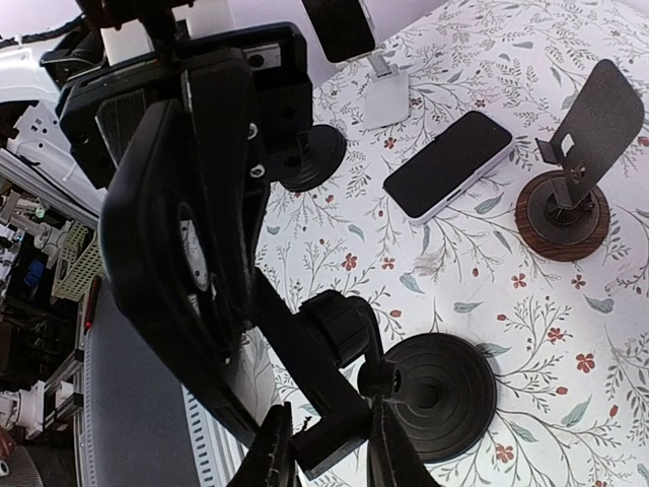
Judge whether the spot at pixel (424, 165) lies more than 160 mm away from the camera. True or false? True
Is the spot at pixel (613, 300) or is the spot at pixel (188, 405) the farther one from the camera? The spot at pixel (188, 405)
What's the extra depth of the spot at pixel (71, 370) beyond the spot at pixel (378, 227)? 268 mm
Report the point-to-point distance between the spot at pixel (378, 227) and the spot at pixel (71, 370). 799 mm
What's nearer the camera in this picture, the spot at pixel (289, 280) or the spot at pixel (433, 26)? The spot at pixel (289, 280)
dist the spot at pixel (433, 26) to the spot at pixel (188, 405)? 695 mm
